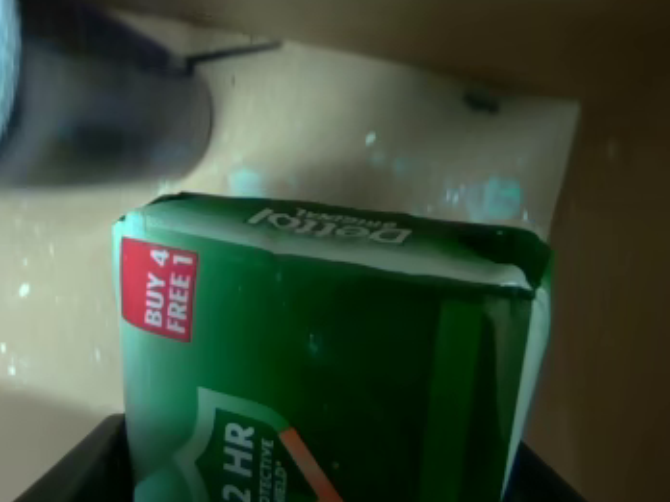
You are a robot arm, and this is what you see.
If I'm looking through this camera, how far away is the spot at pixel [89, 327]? about 6.9 in
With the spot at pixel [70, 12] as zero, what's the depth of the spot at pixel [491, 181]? about 2.6 in
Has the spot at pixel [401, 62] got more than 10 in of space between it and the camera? no
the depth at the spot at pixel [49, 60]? about 3.4 in
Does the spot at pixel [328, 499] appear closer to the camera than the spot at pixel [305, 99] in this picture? yes
